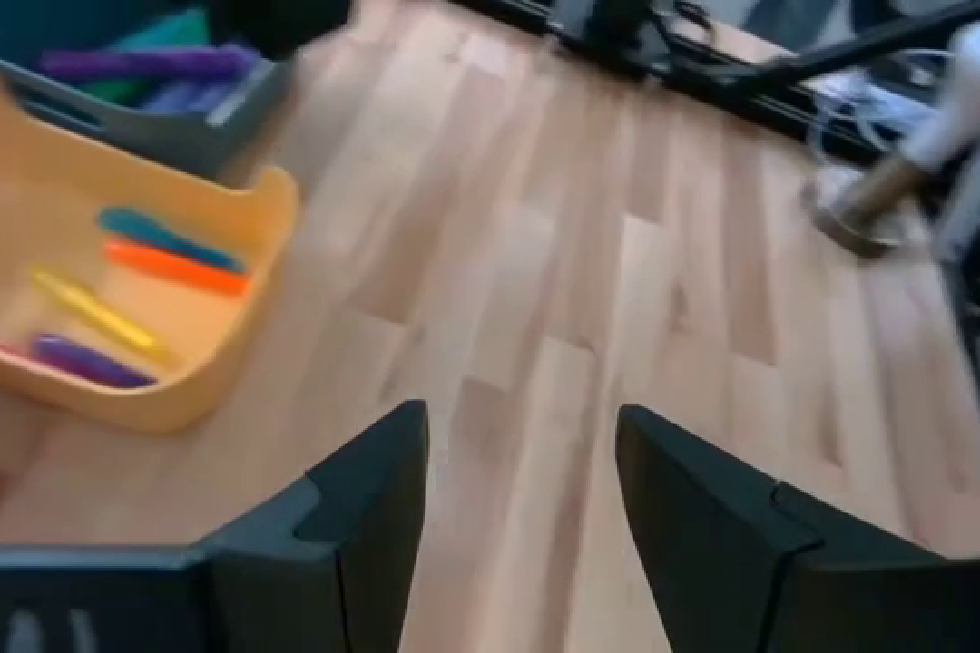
What distance along the pointing axis separates the jaws from the purple marker @ (55, 350)?
A) 0.095 meters
B) 0.177 meters
C) 0.329 meters
D) 0.612 meters
=> B) 0.177 meters
lateral offset of the yellow bin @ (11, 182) from the gripper fingers?
A) right by 0.284 meters
B) left by 0.284 meters
=> B) left by 0.284 meters
Would you say the orange marker @ (147, 260) is less than 0.16 meters from the gripper's fingertips?
A) No
B) Yes
=> A) No
wrist view, how much up or down to line the jaws with the yellow bin?
A) down by 0.022 meters
B) up by 0.022 meters
=> B) up by 0.022 meters
Is the purple marker @ (55, 350) to the gripper's left or to its right?
A) left
B) right
=> A) left
From the fingertips, how far forward (along the gripper axis) is the yellow bin?
A) 2.651 meters
B) 0.249 meters
C) 1.205 meters
D) 0.548 meters
=> B) 0.249 meters
